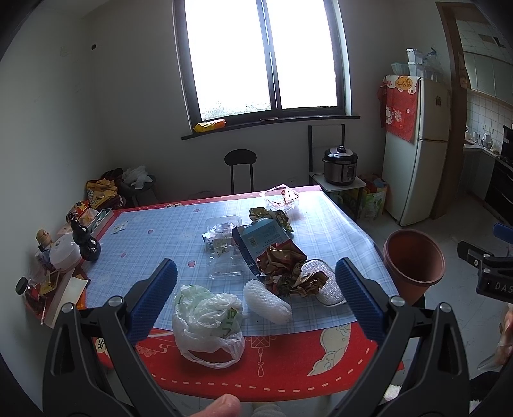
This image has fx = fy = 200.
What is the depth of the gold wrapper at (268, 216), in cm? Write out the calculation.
Physical size ≈ 12.8 cm
Edges: (249, 211), (289, 222)
Size in pixels = √((289 - 249)² + (222 - 211)²) = 41 px
Depth = focal length × physical size / size in pixels = 200 × 12.8 / 41 = 62.4 cm
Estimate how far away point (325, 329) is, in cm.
35.3
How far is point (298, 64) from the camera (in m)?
1.41
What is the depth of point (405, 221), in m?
1.50
